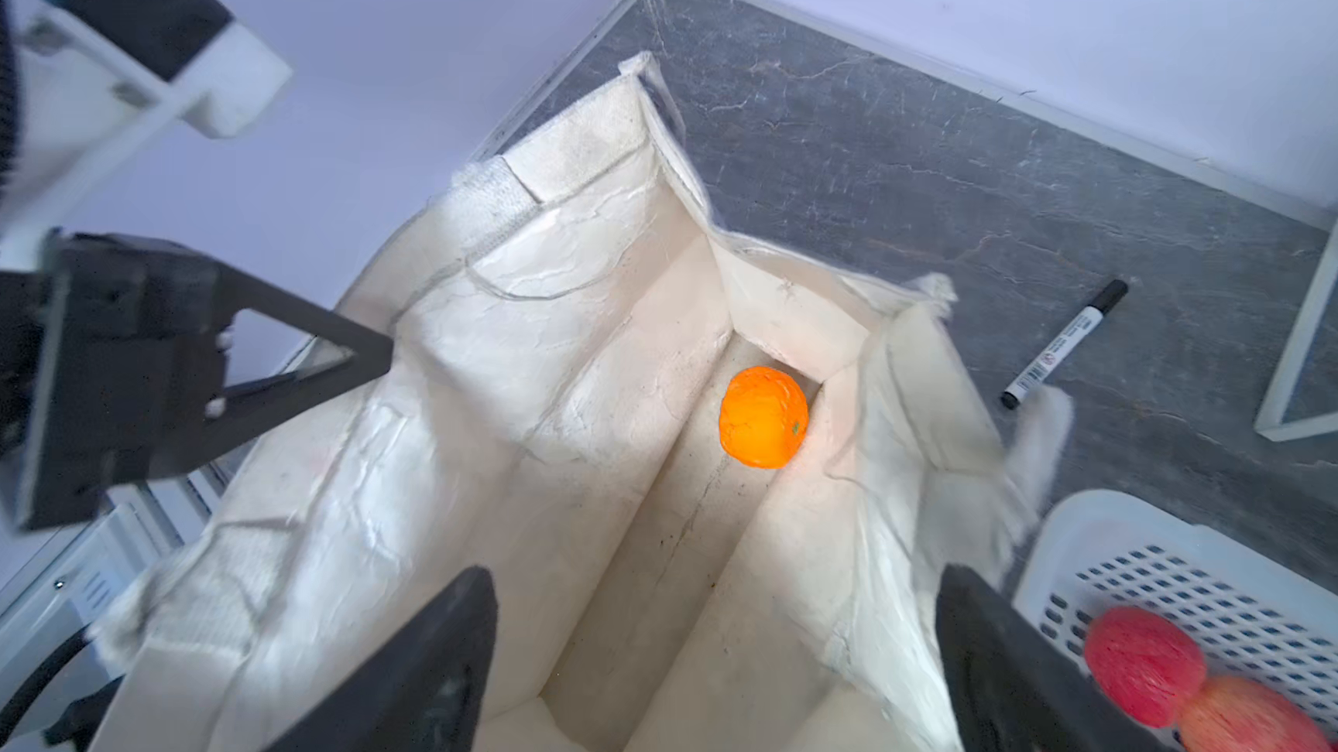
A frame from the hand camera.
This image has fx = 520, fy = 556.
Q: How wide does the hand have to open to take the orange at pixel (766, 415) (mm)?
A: Approximately 63 millimeters.
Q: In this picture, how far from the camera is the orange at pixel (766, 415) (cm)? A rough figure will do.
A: Approximately 37 centimeters.
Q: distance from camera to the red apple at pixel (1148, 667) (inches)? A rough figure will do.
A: Approximately 11 inches.
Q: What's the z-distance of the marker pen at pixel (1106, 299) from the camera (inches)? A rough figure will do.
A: Approximately 16 inches.
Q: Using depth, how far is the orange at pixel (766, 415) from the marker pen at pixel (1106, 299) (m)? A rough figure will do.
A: Approximately 0.29 meters.
